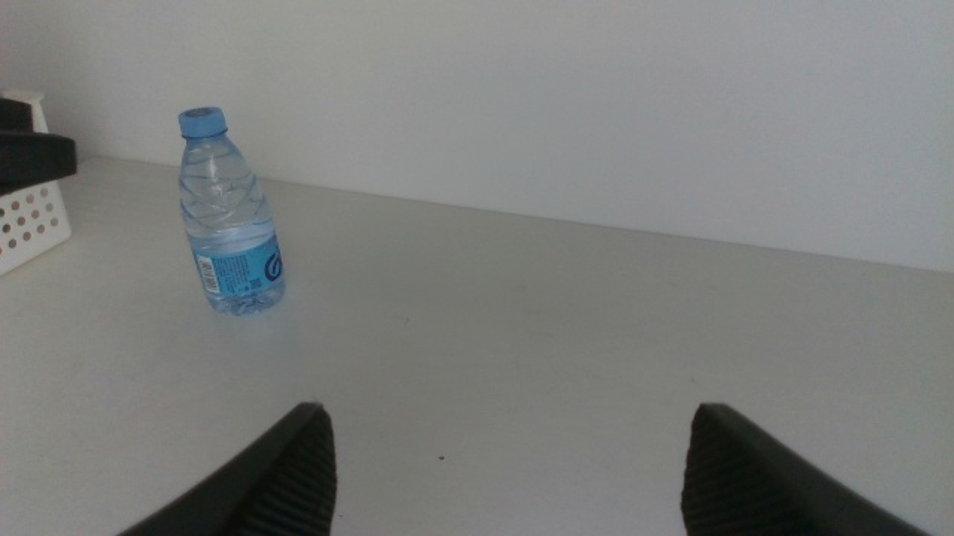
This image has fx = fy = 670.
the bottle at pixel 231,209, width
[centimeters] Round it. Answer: 6 centimeters
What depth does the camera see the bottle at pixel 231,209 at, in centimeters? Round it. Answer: 52 centimeters
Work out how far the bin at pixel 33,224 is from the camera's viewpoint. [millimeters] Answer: 650 millimeters
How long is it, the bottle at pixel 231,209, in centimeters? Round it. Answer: 17 centimeters
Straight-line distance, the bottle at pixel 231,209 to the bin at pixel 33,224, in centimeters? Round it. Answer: 27 centimeters
